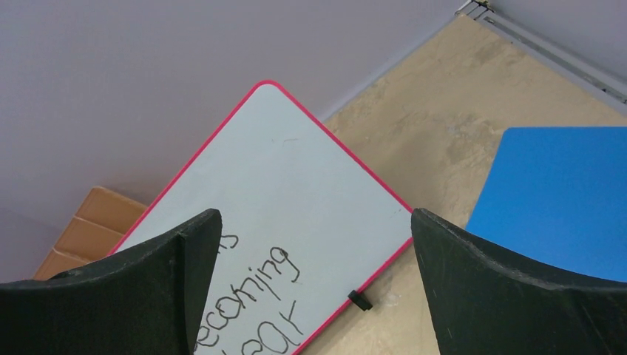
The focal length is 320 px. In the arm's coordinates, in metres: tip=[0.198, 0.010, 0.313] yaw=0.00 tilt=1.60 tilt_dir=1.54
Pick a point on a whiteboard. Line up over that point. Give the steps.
Whiteboard: pixel (316, 231)
Going straight down, the gripper lands at: (501, 347)
Error right in the image ≈ -0.160 m
Error up in the image ≈ 0.152 m
Image right, in the arm's axes = (cos(yaw), sin(yaw)) = (cos(0.00), sin(0.00)) = (1.000, 0.000)
Image up, in the arm's axes = (-sin(yaw), cos(yaw)) = (0.000, 1.000)
Move = error right × image right + error up × image up = -0.160 × (1.000, 0.000) + 0.152 × (0.000, 1.000) = (-0.160, 0.152) m
Goal = tip + move = (0.198, 0.010) + (-0.160, 0.152) = (0.038, 0.162) m
Distance to move = √((-0.160)² + 0.152²) = 0.221 m
Lined up already (within 0.02 m)? 0.221 ≥ 0.02, so no
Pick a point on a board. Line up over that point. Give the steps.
Board: pixel (549, 212)
Going straight down, the gripper lands at: (501, 347)
Error right in the image ≈ 0.097 m
Error up in the image ≈ 0.121 m
Image right, in the arm's axes = (cos(yaw), sin(yaw)) = (cos(0.00), sin(0.00)) = (1.000, 0.000)
Image up, in the arm's axes = (-sin(yaw), cos(yaw)) = (0.000, 1.000)
Move = error right × image right + error up × image up = 0.097 × (1.000, 0.000) + 0.121 × (0.000, 1.000) = (0.097, 0.121) m
Goal = tip + move = (0.198, 0.010) + (0.097, 0.121) = (0.295, 0.131) m
Distance to move = √(0.097² + 0.121²) = 0.155 m
Lined up already (within 0.02 m)? 0.155 ≥ 0.02, so no
